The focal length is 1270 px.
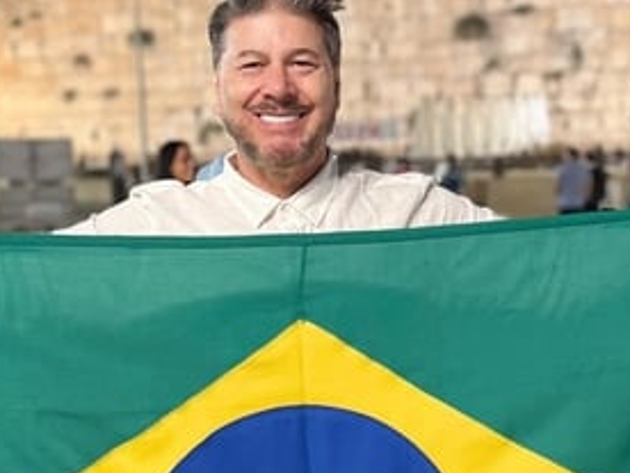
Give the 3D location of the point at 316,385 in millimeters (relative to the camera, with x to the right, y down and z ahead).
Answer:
(1, 204, 1736)

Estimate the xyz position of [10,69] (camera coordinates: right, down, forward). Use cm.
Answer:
(-743, -403, 3140)

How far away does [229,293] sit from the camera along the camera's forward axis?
1765mm

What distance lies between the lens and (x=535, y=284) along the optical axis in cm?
176

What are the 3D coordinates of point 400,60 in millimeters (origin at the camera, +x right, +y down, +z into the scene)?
(1840, -3754, 27833)

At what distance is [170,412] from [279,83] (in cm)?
50

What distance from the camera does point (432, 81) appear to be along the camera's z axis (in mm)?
27579

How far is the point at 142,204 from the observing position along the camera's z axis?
6.61 feet

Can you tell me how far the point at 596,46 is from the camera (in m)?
26.9

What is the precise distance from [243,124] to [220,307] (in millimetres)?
287

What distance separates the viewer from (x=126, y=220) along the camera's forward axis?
1994mm

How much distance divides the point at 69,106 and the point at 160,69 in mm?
2703

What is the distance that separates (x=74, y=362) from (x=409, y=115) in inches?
1027

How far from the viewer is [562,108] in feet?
89.0

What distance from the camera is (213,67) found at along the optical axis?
2023 mm

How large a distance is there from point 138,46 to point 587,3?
972 cm

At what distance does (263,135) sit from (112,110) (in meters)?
28.6

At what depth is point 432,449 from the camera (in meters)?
1.72
